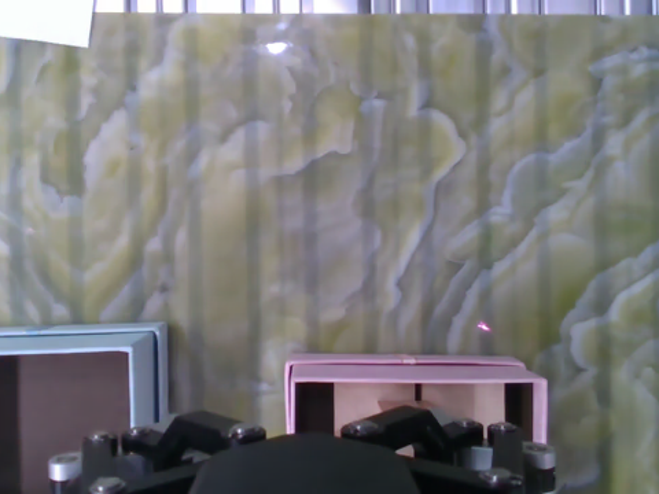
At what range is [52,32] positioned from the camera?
16.37 inches

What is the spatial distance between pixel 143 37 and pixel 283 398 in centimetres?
26.3

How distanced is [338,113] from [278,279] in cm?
12.1

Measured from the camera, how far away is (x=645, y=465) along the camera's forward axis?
1.424 ft

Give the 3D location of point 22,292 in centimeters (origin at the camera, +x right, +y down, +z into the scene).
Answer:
(-20.7, 3.1, 41.5)

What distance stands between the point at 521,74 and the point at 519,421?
0.755 feet

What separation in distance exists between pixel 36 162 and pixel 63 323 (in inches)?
4.33

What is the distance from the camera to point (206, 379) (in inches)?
16.58

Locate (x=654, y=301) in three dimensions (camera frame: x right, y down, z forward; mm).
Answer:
(223, 37, 434)

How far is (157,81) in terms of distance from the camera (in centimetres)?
41.9

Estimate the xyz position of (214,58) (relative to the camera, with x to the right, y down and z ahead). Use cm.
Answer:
(-7.8, -12.9, 42.0)

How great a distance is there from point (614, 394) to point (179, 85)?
365 millimetres

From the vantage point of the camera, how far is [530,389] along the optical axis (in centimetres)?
36.8

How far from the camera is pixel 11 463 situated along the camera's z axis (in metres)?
0.412

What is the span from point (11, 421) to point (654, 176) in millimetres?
466

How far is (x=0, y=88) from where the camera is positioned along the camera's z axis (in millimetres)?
414

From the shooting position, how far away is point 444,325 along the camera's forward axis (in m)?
0.427

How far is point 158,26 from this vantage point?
0.419 metres
